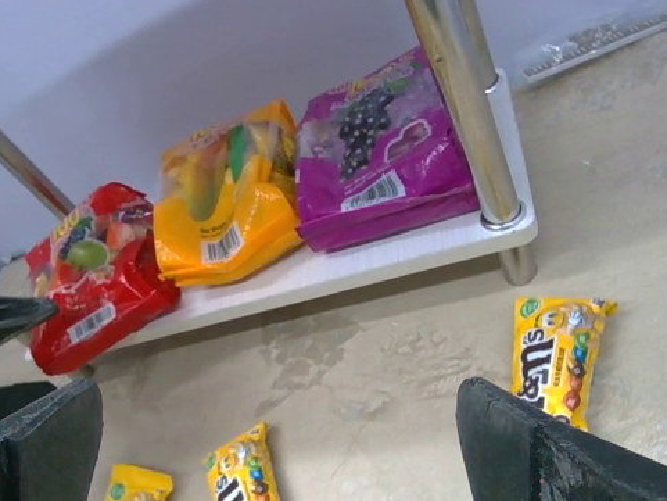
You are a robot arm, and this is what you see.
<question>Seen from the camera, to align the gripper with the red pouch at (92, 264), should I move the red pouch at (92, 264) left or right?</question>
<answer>right</answer>
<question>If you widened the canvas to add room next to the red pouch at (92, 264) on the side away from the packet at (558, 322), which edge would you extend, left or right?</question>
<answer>left</answer>
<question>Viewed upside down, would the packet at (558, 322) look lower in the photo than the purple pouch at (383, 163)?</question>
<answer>no</answer>
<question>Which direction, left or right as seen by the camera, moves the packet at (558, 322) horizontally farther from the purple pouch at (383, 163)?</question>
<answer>right</answer>
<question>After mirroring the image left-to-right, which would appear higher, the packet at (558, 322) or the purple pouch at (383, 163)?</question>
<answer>the purple pouch</answer>
